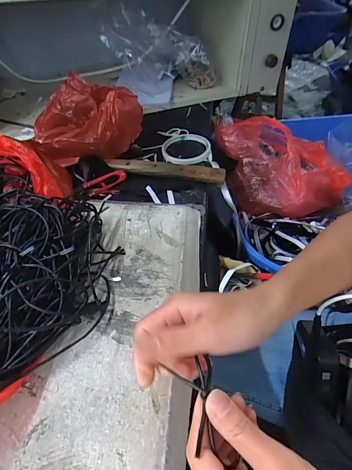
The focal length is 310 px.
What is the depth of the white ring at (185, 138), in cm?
55.5
